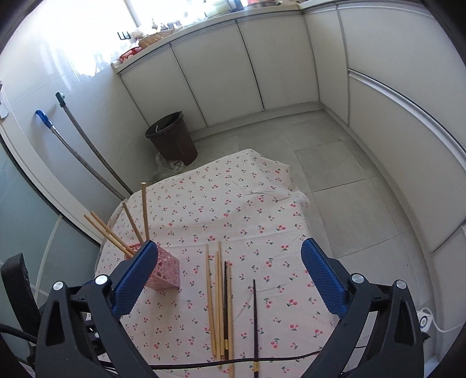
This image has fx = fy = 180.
Q1. In the real world, how wide is the dark bin at (169,134)? Answer in centimeters.
A1. 21.3 cm

Q2. Please report the distance between the lens and the pink basket at (165,274). Answer in centimeters.
A2. Roughly 30.4 cm from the viewpoint.

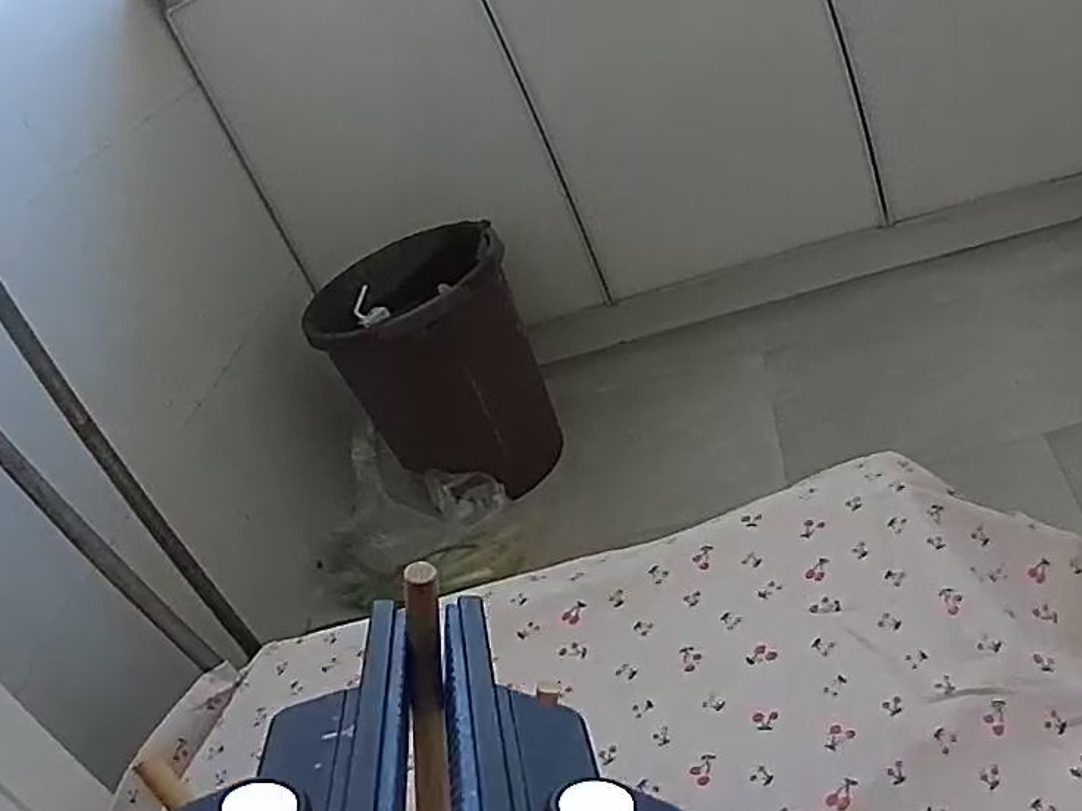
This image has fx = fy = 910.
Q3. In the real world, how wide is the dark waste bin at (447,375)? Answer in centimeters.
A3. 21.4 cm

Q4. Please report the distance between the lens and the dark waste bin at (447,375). Answer in centimeters.
A4. Roughly 102.3 cm from the viewpoint.

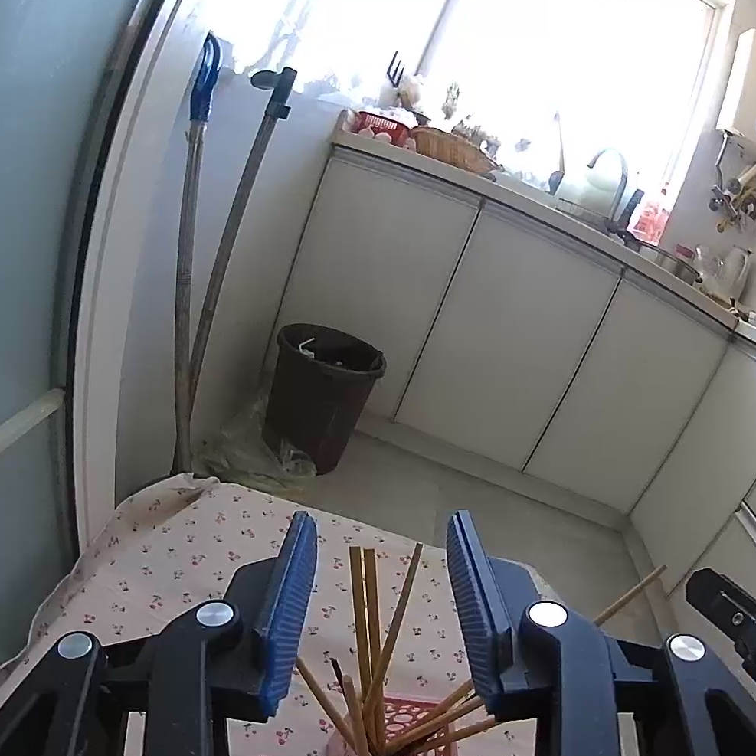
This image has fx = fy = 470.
Q5. Please report the distance between the lens and the basket at (433,142). Answer in centimeters.
A5. Roughly 110.4 cm from the viewpoint.

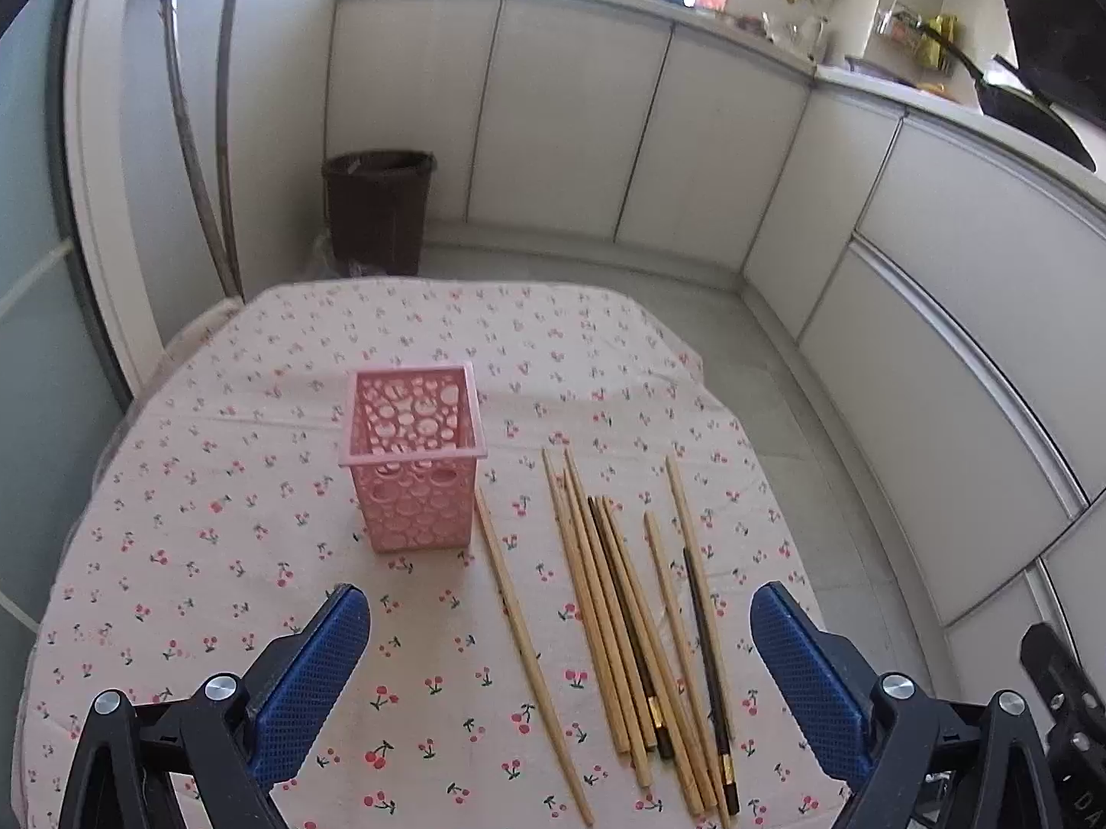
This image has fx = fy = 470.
Q6. Please report the distance between the lens and the cherry-print cloth at (220,524). Answer in centimeters.
A6. Roughly 27.5 cm from the viewpoint.

